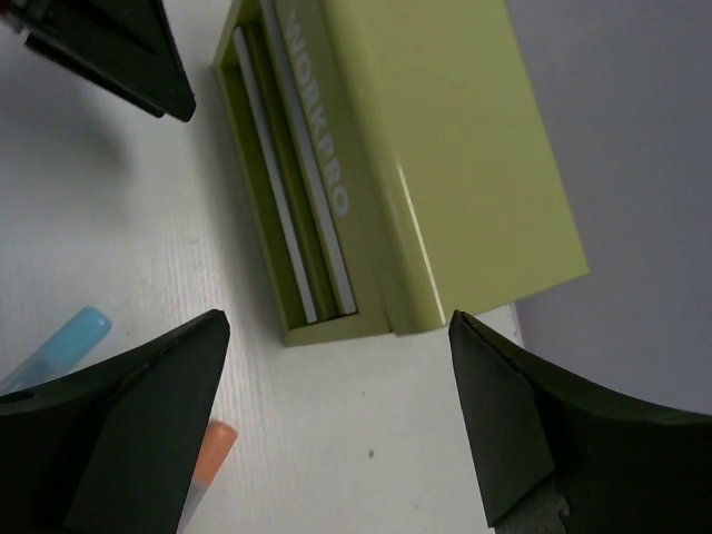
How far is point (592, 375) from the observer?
0.475m

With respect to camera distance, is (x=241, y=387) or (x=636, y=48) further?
(x=636, y=48)

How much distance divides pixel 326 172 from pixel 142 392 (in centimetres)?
19.6

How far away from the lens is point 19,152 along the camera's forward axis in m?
0.319

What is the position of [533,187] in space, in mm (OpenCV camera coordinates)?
(110, -54, 270)

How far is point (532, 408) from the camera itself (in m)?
0.081

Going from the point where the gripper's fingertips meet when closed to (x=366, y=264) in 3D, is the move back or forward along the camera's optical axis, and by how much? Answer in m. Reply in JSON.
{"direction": "forward", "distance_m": 0.098}

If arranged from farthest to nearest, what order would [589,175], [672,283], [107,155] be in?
1. [589,175]
2. [672,283]
3. [107,155]

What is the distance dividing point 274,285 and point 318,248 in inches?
2.83

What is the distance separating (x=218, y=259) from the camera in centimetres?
37.4

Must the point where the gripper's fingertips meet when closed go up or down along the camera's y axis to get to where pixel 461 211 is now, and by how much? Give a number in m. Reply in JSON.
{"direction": "up", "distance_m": 0.050}

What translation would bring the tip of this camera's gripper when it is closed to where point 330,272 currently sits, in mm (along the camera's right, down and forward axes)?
(-12, -18, 161)

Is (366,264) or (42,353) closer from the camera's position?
(366,264)

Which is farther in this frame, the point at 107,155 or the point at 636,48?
the point at 636,48

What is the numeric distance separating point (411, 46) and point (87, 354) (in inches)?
11.96

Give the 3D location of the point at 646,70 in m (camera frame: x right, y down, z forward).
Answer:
(0.269, -0.188, 0.398)

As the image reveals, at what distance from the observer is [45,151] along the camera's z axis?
32.8 centimetres

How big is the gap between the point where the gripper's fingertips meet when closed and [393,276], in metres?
0.085

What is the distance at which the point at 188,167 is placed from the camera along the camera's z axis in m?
0.377

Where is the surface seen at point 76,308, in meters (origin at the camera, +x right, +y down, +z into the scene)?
(-0.206, 0.026, 0.318)

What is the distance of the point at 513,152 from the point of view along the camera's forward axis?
0.268 m

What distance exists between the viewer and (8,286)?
301mm

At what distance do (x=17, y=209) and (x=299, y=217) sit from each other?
204mm

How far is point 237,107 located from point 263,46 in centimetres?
6.7

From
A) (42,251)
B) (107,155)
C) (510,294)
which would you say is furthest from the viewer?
(107,155)

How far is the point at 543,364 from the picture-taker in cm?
9.9

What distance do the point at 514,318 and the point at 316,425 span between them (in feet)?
0.938
